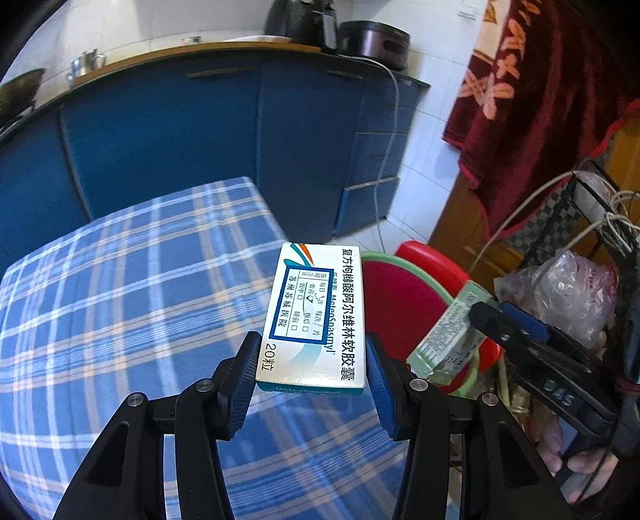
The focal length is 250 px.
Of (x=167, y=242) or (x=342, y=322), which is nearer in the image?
(x=342, y=322)

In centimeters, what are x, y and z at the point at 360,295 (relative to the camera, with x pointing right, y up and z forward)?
(2.4, -1.2, 12.9)

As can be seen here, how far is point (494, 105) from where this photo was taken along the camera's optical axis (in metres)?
0.420

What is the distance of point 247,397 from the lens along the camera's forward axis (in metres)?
0.086

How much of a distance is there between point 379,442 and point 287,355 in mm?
115

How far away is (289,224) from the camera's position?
875 mm

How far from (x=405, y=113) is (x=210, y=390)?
114.1cm

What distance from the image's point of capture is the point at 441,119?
0.812 metres

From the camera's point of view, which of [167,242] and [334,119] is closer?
[167,242]

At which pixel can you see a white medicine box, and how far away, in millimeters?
(314, 320), 118 millimeters

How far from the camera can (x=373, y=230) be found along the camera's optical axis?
1246 mm

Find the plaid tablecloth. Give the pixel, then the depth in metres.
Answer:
(120,300), 0.198 metres

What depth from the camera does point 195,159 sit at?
492mm

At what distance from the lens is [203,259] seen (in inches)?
9.79

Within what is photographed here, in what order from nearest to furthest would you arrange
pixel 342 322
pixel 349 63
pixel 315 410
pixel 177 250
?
pixel 342 322, pixel 315 410, pixel 177 250, pixel 349 63

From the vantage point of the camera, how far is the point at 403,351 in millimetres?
445

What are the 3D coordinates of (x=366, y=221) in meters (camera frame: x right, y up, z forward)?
(0.259, 0.259, 1.202)

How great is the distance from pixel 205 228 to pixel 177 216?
0.188 feet

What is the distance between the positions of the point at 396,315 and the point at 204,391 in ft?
1.320
